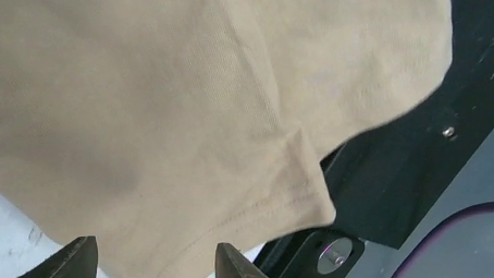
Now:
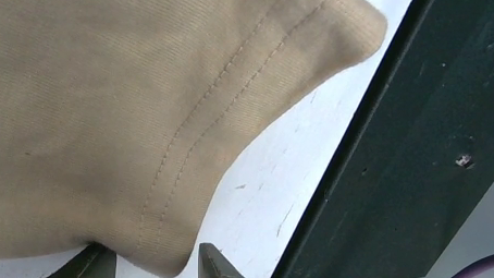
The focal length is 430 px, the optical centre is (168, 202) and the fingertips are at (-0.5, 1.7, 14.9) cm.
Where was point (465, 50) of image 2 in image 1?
[460, 40]
